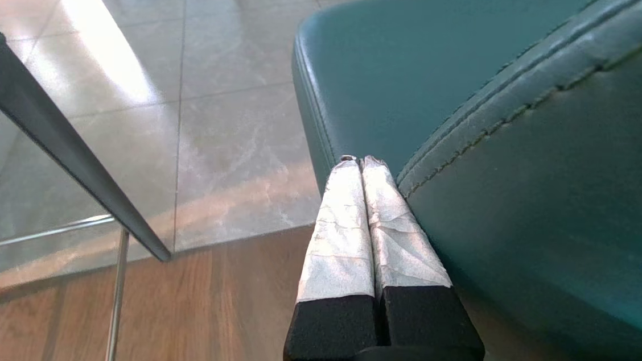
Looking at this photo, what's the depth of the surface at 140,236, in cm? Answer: Approximately 82.9 centimetres
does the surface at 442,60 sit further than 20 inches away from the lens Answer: No
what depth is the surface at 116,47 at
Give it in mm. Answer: Approximately 1590 millimetres
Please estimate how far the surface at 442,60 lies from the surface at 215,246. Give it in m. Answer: Approximately 0.792 metres
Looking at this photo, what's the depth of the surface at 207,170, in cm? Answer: Approximately 111.8 centimetres
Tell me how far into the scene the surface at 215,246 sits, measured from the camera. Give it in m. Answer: Approximately 0.948 metres
